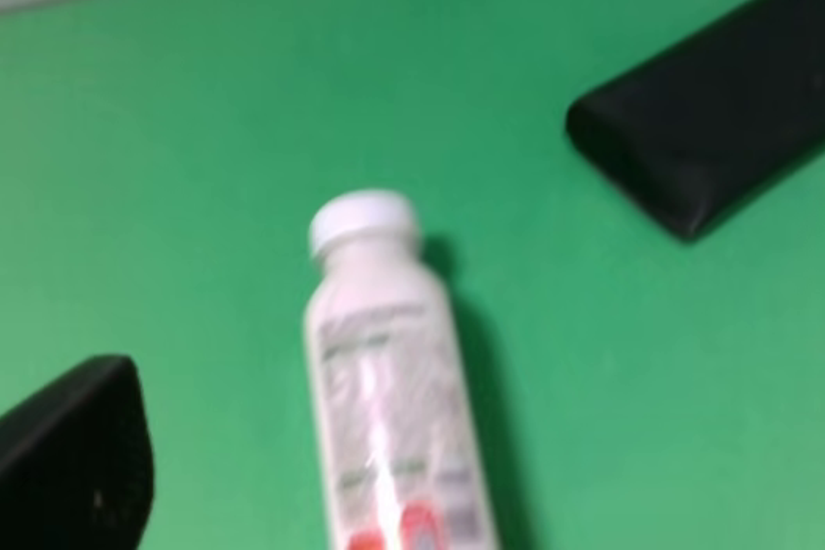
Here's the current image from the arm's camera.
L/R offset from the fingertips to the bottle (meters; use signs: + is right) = -0.042
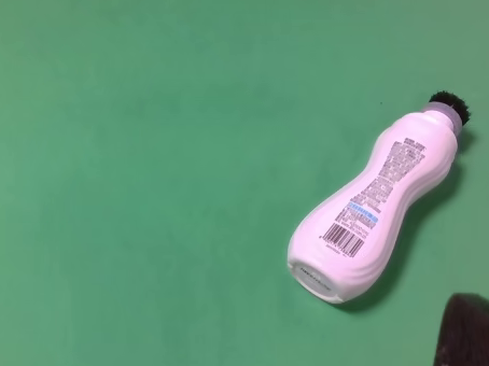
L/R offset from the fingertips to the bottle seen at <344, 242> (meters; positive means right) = 0.089
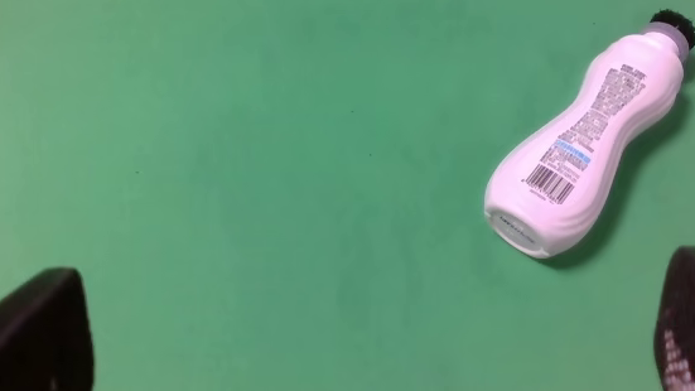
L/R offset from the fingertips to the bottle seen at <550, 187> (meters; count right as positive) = 0.089
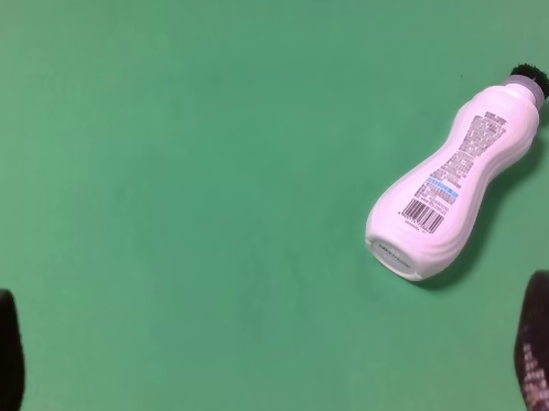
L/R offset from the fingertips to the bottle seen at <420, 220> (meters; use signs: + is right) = 0.088
